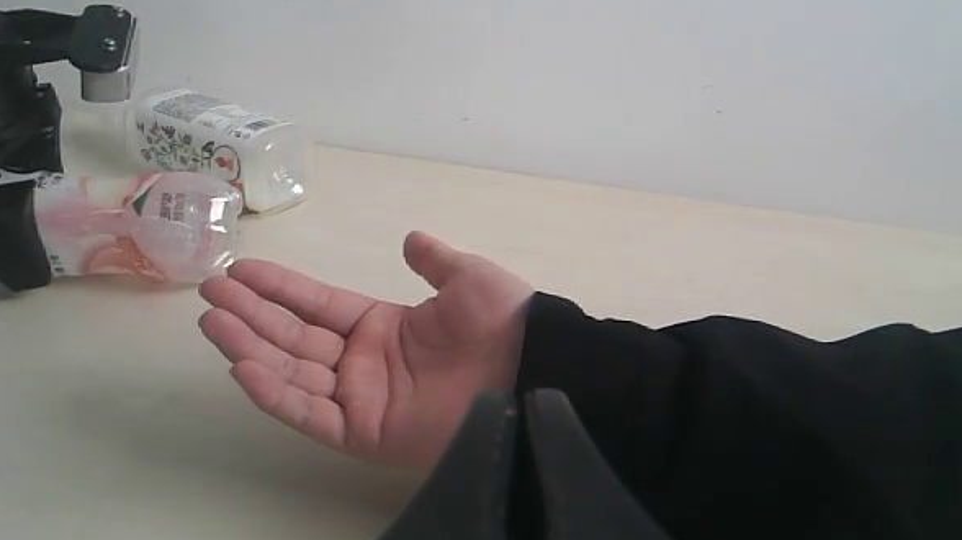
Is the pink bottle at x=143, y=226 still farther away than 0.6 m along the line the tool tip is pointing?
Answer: No.
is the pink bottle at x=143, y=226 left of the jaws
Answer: Yes.
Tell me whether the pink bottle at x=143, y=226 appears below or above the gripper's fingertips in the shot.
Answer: Above.
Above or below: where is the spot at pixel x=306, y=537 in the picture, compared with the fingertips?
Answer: Below.
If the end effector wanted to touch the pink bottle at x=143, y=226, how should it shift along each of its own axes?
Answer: Left 0.204 m, down 0.085 m, forward 0.323 m.
